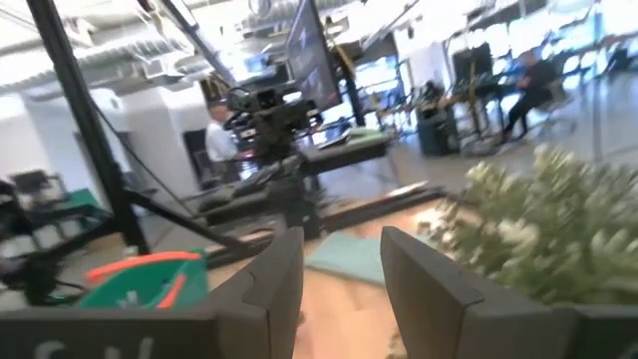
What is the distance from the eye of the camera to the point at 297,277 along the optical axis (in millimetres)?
85

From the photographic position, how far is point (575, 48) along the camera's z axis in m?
3.810

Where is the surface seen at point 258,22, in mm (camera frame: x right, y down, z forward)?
(-824, -2246, 4580)

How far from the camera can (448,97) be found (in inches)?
162.92

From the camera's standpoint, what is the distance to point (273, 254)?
0.082 metres

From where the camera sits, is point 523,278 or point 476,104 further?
point 476,104

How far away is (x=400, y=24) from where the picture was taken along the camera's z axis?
15.916 feet

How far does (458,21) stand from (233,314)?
5.288 m

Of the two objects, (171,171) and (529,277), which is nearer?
(529,277)

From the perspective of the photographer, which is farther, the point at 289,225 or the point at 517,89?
the point at 517,89

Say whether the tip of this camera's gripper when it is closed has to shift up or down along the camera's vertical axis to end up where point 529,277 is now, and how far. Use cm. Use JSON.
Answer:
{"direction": "down", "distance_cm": 2.3}

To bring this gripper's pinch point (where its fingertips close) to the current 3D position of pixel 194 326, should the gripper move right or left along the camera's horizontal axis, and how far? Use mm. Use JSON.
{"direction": "left", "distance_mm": 24}

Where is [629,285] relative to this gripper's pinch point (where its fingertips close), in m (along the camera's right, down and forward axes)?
(0.098, 0.018, 0.003)

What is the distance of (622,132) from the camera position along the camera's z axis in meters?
3.549

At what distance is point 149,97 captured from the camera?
15.554ft

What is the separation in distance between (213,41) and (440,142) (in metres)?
3.538

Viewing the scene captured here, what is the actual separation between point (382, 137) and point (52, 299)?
0.984 metres

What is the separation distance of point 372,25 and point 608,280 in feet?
17.590

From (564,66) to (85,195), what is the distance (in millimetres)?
6077

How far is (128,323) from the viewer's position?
34mm

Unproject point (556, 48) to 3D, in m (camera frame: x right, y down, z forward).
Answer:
(2.921, -1.603, 3.888)

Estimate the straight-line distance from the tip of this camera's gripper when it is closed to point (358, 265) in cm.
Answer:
47.2

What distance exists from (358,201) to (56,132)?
15.808 feet

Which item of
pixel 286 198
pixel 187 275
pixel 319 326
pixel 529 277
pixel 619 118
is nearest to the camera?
pixel 529 277

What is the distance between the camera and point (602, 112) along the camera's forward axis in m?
3.910

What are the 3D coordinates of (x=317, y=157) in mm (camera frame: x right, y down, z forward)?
(3, -75, 1051)

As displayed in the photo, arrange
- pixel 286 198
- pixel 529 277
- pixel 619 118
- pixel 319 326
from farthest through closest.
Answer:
1. pixel 619 118
2. pixel 286 198
3. pixel 319 326
4. pixel 529 277
